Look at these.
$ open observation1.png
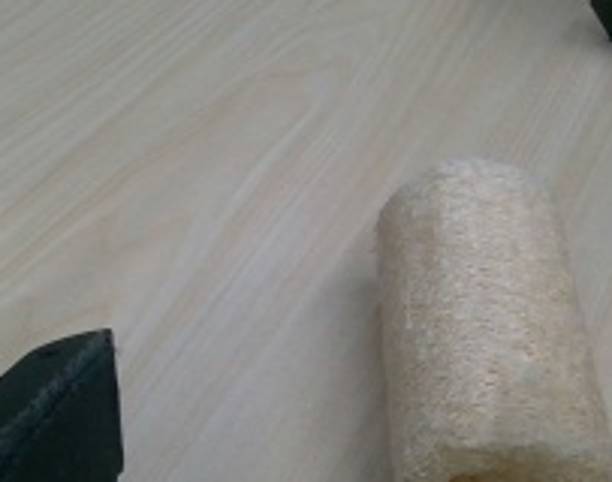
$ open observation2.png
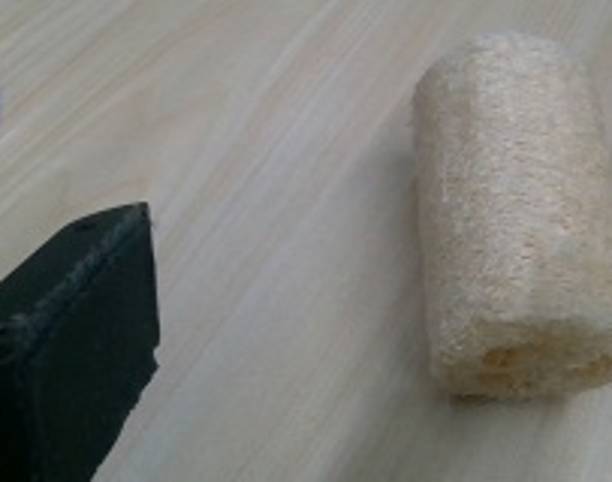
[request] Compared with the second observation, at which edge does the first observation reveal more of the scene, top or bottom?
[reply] top
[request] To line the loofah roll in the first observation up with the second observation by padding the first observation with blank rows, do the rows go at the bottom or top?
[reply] bottom
